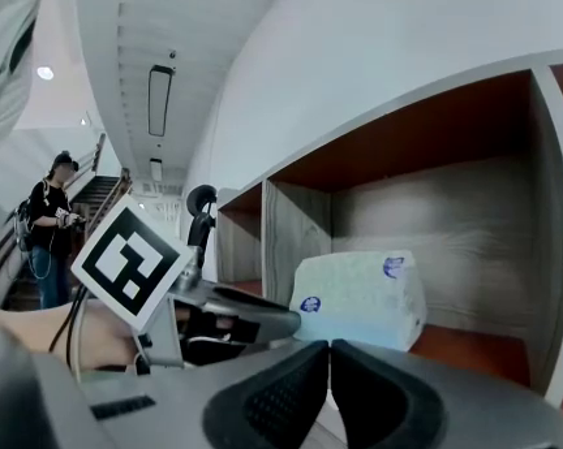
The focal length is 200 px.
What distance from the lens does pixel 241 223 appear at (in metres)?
0.592

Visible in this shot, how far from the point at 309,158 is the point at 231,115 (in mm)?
1162

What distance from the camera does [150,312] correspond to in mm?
111

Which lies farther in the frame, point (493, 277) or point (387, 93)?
point (387, 93)

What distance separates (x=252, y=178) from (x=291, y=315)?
23.72 inches

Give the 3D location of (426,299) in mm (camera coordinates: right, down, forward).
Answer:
(179, 95, 192)

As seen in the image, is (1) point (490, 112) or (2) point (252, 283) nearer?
(1) point (490, 112)

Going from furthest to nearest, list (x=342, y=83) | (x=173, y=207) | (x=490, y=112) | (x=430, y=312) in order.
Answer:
1. (x=173, y=207)
2. (x=342, y=83)
3. (x=430, y=312)
4. (x=490, y=112)

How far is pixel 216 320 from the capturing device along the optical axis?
14.5 cm

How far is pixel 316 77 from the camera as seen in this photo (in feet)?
1.440

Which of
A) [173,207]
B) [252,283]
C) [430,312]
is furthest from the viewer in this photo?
[173,207]

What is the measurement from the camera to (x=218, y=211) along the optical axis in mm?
560

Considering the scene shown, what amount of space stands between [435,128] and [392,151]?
57mm

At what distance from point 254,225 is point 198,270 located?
43.0 cm

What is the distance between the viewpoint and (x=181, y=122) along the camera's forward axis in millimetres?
2598

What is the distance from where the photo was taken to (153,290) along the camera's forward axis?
11.6cm

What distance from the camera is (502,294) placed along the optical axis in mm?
115

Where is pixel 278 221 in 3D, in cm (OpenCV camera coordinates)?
(-0.5, -0.4, 29.7)

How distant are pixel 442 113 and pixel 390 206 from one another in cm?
16.3

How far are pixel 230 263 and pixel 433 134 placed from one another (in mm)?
548

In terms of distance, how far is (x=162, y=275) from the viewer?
0.120m

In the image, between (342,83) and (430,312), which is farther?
(342,83)

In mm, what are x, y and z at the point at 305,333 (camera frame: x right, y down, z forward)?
(21, 113, 184)
